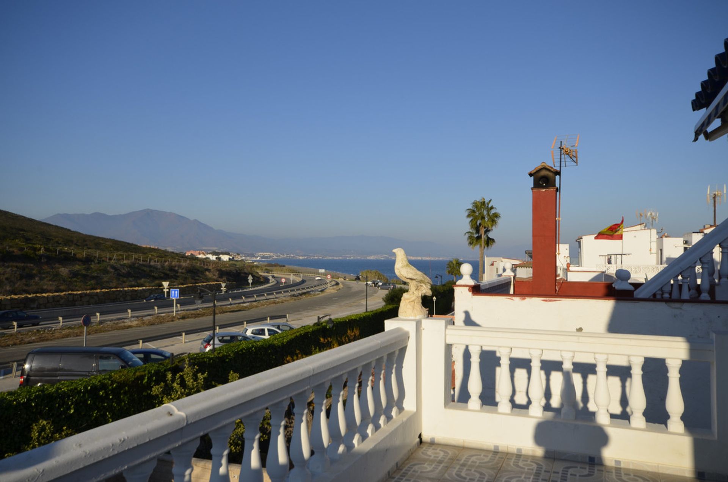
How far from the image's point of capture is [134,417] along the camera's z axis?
1985 millimetres

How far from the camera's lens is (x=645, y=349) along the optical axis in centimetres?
445

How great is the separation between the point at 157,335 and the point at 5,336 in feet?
32.0

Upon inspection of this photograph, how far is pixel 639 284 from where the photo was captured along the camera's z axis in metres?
14.2

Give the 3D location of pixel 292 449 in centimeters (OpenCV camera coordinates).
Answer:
(-47, 138, 324)

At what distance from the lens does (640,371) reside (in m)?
4.50

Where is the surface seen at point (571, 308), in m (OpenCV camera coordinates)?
(4.02, 1.30, 9.50)

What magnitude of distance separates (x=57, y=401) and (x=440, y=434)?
35.9ft

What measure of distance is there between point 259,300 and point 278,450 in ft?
201

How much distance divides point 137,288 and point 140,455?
222ft

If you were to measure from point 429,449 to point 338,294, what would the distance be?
2787 inches

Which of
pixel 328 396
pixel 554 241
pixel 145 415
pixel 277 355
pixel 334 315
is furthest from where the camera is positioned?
pixel 334 315

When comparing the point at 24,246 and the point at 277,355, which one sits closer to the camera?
the point at 277,355

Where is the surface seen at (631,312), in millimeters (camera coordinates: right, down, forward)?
(4761, 1281, 8750)

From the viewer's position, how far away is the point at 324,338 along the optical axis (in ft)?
85.0

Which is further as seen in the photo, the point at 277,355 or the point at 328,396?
the point at 277,355

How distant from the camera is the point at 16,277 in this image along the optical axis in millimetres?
54438

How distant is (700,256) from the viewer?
791 centimetres

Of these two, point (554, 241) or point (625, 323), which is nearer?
point (625, 323)

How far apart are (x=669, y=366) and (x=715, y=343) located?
0.42 meters

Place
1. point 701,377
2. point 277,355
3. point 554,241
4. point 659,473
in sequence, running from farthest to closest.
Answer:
point 277,355, point 554,241, point 701,377, point 659,473

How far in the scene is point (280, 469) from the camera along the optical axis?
296 cm

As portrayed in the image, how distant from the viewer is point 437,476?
4500 millimetres
